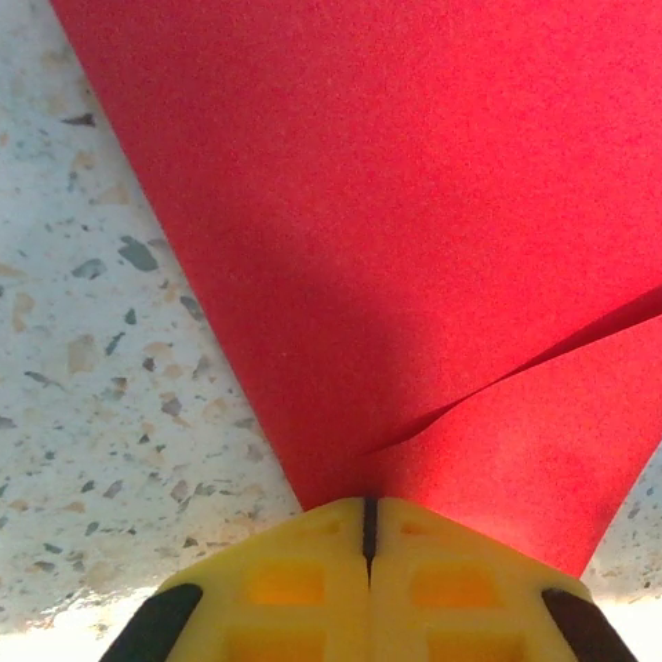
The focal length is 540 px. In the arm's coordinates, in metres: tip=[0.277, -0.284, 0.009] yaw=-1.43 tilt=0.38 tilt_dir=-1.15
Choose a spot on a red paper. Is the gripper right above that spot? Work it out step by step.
Red paper: pixel (465, 226)
Going straight down, the gripper lands at: (367, 522)
Error right in the image: about 0.014 m
Error up in the image: about 0.051 m
Image right, in the arm's axes = (cos(yaw), sin(yaw)) = (cos(-1.43), sin(-1.43)) = (0.140, -0.990)
Image up, in the arm's axes = (-sin(yaw), cos(yaw)) = (0.990, 0.140)
Move = error right * image right + error up * image up = 0.014 * (0.140, -0.990) + 0.051 * (0.990, 0.140) = (0.052, -0.007) m
Target = tip + move = (0.277, -0.284) + (0.052, -0.007) = (0.329, -0.291) m
Length of the move = sqrt(0.052^2 + (-0.007)^2) = 0.052 m
Lined up (within 0.02 m)? 0.052 >= 0.02, so no
